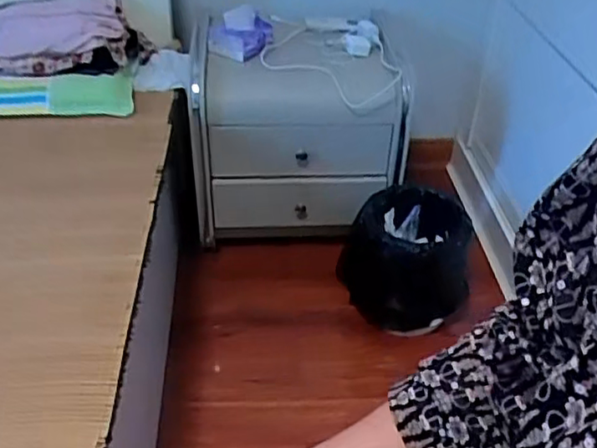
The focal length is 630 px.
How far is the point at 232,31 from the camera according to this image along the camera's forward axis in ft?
4.955

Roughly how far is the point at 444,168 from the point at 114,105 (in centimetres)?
103.7

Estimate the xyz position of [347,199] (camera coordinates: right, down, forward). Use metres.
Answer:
(0.115, -0.057, 1.488)

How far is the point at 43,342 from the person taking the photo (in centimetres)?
79.5

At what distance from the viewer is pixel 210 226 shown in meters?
1.524

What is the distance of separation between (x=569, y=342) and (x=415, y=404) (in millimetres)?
148

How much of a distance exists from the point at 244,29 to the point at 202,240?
0.516 meters

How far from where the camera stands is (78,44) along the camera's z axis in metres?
1.401

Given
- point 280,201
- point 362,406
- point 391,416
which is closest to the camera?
point 391,416

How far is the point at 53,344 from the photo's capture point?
2.618ft

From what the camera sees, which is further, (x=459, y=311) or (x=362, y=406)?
(x=459, y=311)

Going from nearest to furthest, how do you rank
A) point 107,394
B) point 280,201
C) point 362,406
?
point 107,394 < point 362,406 < point 280,201

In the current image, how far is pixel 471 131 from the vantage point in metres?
1.880

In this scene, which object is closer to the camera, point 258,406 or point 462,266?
point 258,406

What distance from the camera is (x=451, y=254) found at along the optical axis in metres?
1.357

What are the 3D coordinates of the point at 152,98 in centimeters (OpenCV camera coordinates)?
(-31.8, -27.4, 138.3)

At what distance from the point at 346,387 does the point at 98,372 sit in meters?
0.623

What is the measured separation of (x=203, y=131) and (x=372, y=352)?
603 millimetres

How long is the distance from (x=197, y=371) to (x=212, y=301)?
20.9cm

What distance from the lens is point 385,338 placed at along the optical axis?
1.358m

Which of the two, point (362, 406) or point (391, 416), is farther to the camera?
point (362, 406)

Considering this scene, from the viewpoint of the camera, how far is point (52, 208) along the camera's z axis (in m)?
1.106

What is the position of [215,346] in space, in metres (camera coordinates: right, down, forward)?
(-0.183, 0.268, 1.392)
